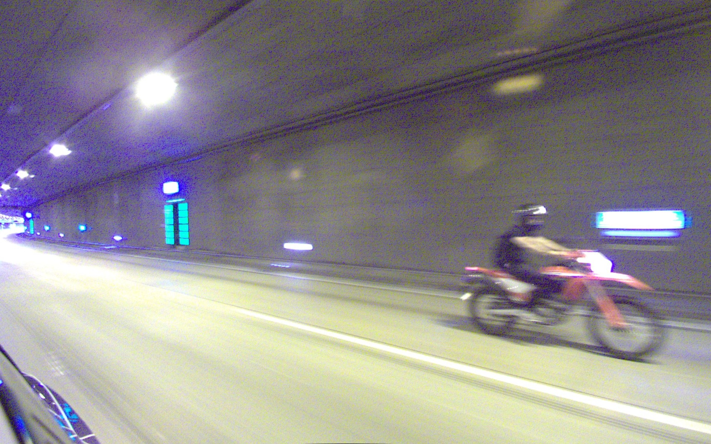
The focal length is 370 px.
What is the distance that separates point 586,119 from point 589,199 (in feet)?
5.22

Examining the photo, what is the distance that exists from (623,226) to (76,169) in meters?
28.7

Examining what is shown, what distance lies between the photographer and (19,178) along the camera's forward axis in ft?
90.7

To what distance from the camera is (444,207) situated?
952cm

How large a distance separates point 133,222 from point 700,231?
88.6 feet

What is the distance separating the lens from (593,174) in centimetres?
740

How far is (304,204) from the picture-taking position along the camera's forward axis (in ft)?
42.7

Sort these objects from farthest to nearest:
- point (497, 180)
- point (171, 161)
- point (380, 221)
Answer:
point (171, 161) → point (380, 221) → point (497, 180)

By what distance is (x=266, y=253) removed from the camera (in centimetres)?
1459

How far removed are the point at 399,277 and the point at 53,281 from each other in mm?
9721

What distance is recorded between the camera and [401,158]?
1034 cm

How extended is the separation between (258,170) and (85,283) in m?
6.91

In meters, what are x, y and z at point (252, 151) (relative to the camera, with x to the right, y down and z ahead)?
(-3.96, -2.71, 14.98)

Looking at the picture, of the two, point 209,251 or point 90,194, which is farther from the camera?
point 90,194

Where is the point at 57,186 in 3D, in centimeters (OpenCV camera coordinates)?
(-2656, -305, 3351)

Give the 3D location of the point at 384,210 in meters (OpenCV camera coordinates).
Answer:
(0.99, -0.30, 10.73)

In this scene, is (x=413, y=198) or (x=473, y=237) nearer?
(x=473, y=237)

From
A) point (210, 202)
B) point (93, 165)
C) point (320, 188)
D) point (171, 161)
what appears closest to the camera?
point (320, 188)

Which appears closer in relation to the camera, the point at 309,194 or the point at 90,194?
the point at 309,194

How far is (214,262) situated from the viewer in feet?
49.7

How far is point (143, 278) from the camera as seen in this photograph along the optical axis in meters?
10.7

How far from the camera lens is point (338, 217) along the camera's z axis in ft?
39.4

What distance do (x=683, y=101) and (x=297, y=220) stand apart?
10518mm
